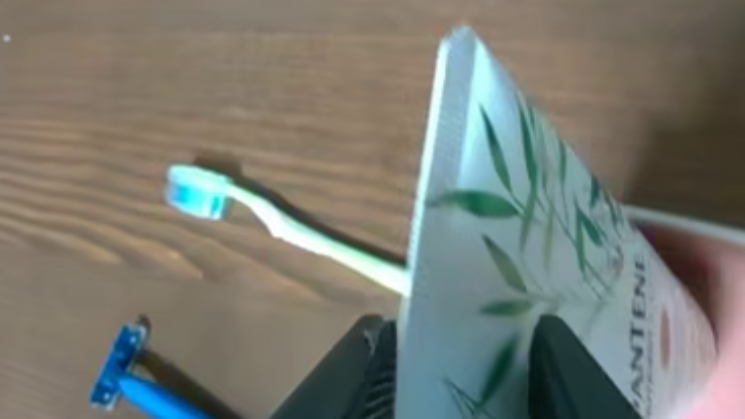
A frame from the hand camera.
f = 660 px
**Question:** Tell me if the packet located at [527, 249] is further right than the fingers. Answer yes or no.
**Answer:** Yes.

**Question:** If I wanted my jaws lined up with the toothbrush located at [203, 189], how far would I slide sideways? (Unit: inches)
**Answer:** Measured sideways from the fingers, the position of the toothbrush located at [203, 189] is 5.3 inches left.

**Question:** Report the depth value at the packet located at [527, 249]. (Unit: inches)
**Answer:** The distance from the camera to the packet located at [527, 249] is 3.7 inches.

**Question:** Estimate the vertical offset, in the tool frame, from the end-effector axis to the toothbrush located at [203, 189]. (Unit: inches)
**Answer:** The gripper's vertical error to the toothbrush located at [203, 189], expressed in its own frame, is 4.0 inches down.

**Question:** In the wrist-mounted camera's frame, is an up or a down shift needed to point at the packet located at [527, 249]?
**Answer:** To point straight at the packet located at [527, 249], the robot's hand shifts in its camera picture up.

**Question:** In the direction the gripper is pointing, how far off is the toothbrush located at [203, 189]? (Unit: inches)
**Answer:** The gripper's remaining advance to be level with the toothbrush located at [203, 189] is 8.9 inches.

